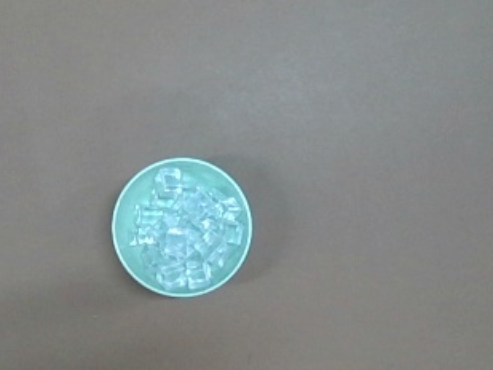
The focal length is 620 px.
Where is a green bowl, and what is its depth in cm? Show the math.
Location: (205, 173)
Edges: (132, 178), (232, 277)
Apparent size = sqrt((232 - 132)^2 + (277 - 178)^2) = 141 px
True size ≈ 13.6 cm
Distance from the camera = focal length * true size / apparent size = 620 * 13.6 / 141 = 59.8 cm
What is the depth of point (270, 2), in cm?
62.7
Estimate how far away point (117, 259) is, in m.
0.647
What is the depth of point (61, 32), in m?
0.629
